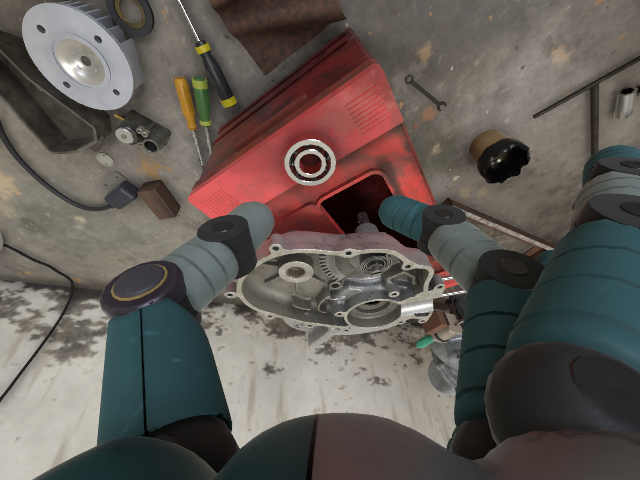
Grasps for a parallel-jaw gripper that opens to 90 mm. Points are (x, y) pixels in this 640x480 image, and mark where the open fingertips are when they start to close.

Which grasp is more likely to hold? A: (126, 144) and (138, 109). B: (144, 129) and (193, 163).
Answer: A

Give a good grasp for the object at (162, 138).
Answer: [[116, 113], [168, 151]]

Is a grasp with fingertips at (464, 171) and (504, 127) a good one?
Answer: No

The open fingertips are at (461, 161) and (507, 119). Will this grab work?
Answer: No

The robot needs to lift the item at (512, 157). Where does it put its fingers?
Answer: [[475, 174], [523, 137]]

